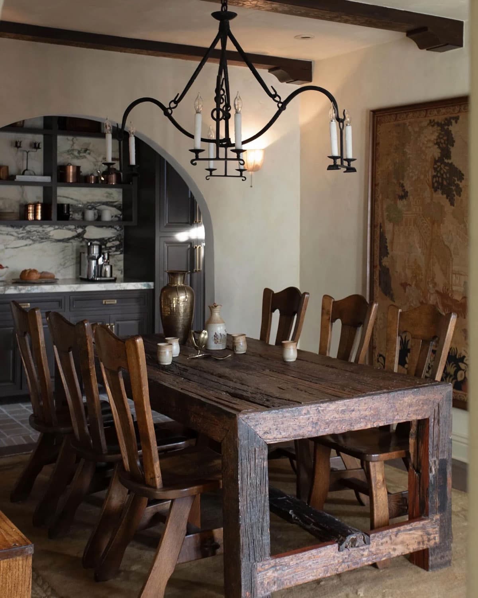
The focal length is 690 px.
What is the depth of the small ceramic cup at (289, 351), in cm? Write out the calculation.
Edge pixels: (290, 340), (289, 362)
Actual size ~ 10.9 cm
Apparent size = sqrt((290 - 289)**2 + (362 - 340)**2) = 22 px
Depth = focal length * actual size / apparent size = 690 * 10.9 / 22 = 341.9 cm
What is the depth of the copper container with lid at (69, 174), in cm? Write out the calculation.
Edge pixels: (57, 173), (80, 173)
Actual size ~ 21.7 cm
Apparent size = 80 - 57 = 23 px
Depth = focal length * actual size / apparent size = 690 * 21.7 / 23 = 651.0 cm
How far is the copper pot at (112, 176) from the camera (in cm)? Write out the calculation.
Edge pixels: (101, 175), (121, 175)
Actual size ~ 19.3 cm
Apparent size = 121 - 101 = 20 px
Depth = focal length * actual size / apparent size = 690 * 19.3 / 20 = 665.9 cm
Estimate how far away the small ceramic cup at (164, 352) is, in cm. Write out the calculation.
Edge pixels: (164, 342), (165, 366)
Actual size ~ 11.4 cm
Apparent size = sqrt((165 - 164)**2 + (366 - 342)**2) = 24 px
Depth = focal length * actual size / apparent size = 690 * 11.4 / 24 = 327.8 cm
